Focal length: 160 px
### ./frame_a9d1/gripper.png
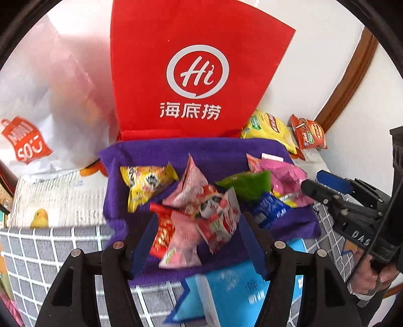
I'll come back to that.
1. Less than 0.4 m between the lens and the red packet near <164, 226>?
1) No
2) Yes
2)
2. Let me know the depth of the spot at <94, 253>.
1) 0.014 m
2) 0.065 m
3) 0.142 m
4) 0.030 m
2)
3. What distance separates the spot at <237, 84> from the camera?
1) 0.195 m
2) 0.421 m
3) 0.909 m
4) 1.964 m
1)
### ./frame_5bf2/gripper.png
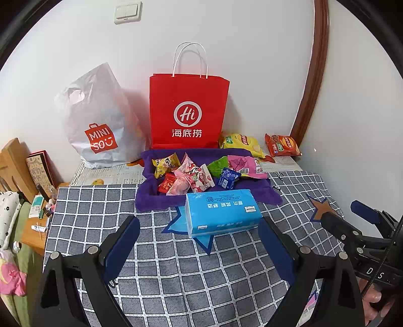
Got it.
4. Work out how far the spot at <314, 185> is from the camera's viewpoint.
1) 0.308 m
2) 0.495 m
2)
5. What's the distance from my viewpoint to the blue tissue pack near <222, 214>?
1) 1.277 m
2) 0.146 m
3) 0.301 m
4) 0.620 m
3)
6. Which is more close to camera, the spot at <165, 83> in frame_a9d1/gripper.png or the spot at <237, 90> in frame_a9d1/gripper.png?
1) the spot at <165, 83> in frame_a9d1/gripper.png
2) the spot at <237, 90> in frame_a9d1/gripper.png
1)
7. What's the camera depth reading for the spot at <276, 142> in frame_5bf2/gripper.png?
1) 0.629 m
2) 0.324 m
1)
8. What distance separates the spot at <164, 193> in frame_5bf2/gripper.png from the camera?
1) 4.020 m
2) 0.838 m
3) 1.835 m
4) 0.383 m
4)
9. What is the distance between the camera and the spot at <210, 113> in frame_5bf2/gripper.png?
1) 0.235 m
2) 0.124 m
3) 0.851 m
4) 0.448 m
4)
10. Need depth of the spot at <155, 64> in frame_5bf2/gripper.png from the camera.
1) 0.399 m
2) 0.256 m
1)
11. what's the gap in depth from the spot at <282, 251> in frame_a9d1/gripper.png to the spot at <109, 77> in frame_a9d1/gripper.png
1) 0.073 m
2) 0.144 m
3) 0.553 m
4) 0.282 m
2)
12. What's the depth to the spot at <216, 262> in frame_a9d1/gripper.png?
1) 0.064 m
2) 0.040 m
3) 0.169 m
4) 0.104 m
3)
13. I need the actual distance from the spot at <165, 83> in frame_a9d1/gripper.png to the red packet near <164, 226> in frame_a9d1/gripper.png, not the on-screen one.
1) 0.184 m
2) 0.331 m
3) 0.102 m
1)
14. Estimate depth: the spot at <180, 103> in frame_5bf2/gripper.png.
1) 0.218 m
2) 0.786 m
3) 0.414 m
3)
